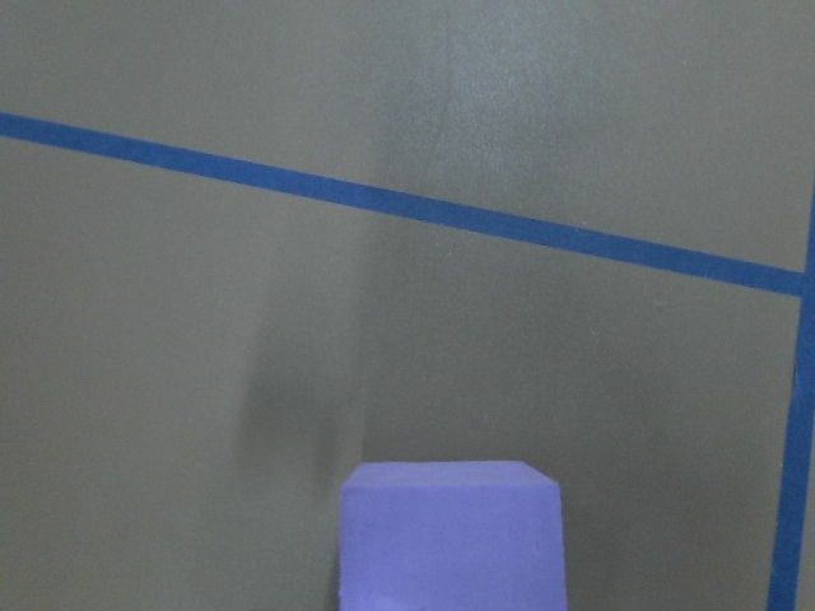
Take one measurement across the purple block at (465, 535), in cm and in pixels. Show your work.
Actual span ≈ 6.0 cm
Opposite edges: (340, 535), (562, 535)
Span in the image = 562 − 340 = 222 px
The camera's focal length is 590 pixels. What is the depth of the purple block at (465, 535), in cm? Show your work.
Distance = focal length × actual span / span in the image = 590 × 6.0 / 222 = 15.9 cm
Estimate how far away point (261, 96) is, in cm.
24.3
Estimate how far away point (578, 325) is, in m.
0.23
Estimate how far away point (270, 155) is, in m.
0.24
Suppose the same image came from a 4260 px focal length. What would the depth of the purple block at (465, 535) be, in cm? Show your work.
Distance = focal length × actual span / span in the image = 4260 × 6.0 / 222 = 115.1 cm
